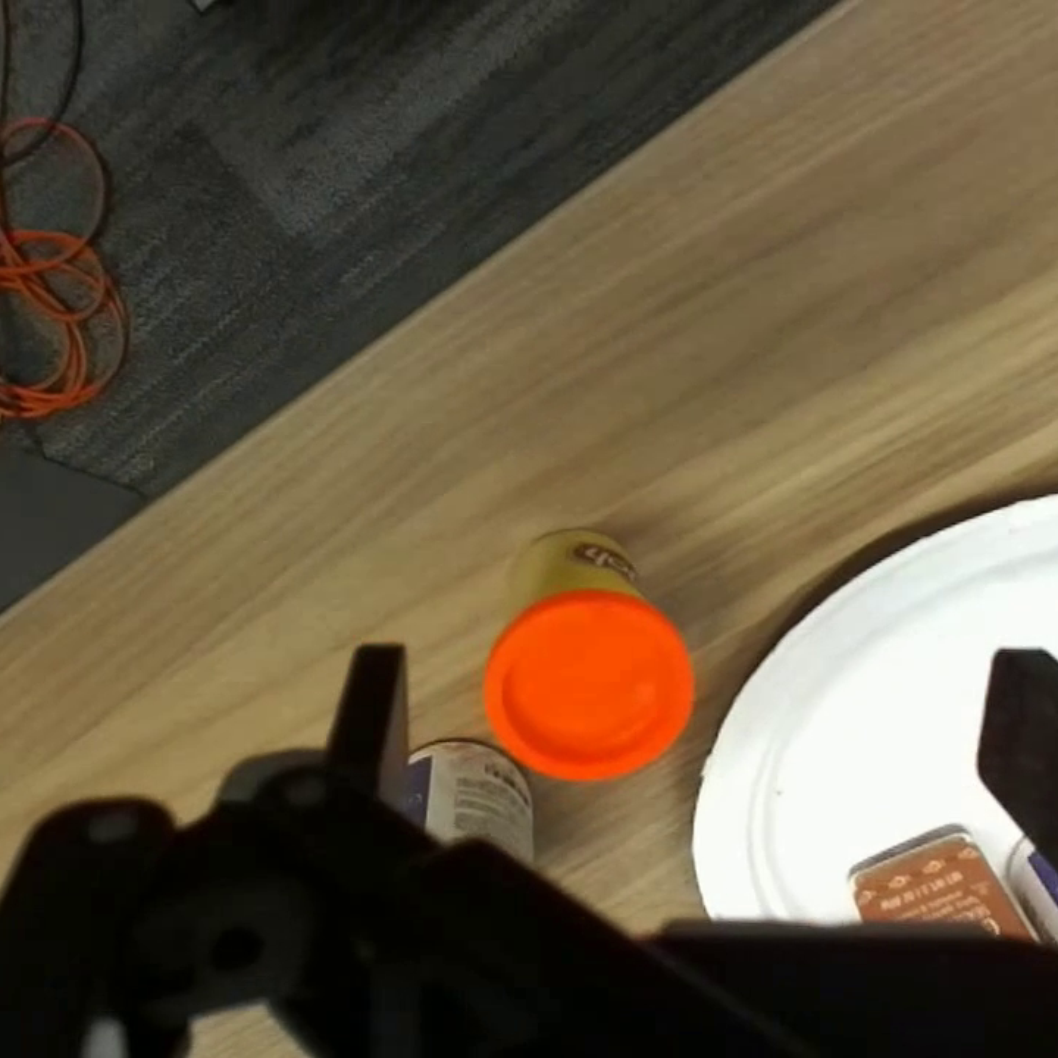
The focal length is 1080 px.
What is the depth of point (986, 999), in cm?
8.8
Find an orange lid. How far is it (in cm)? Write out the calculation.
Pixel: (591, 666)
Edge pixels: (485, 685), (692, 685)
Span in pixels = 692 - 485 = 207 px
True span ≈ 5.0 cm
Distance = focal length × true span / span in pixels = 1080 × 5.0 / 207 = 26.1 cm
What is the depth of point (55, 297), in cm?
134.5
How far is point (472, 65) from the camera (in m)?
1.223
